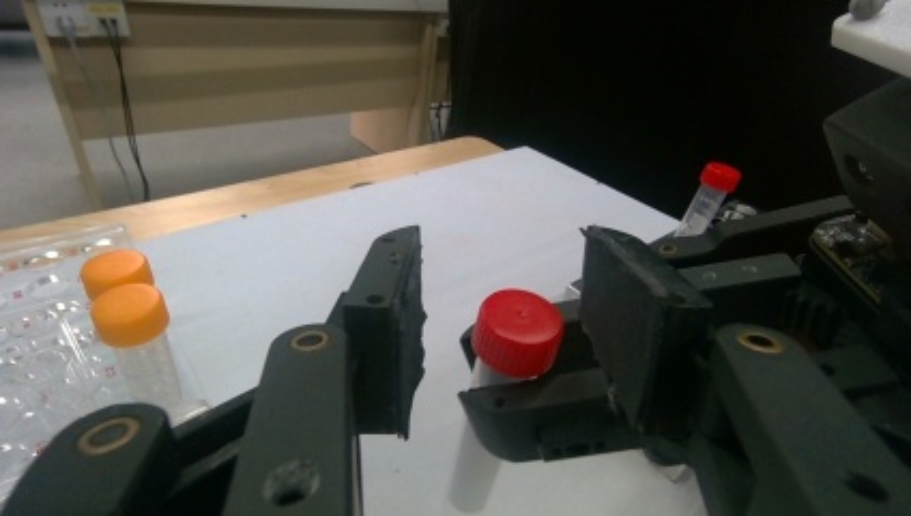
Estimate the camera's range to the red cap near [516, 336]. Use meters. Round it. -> 0.11
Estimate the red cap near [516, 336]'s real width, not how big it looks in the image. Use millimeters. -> 20
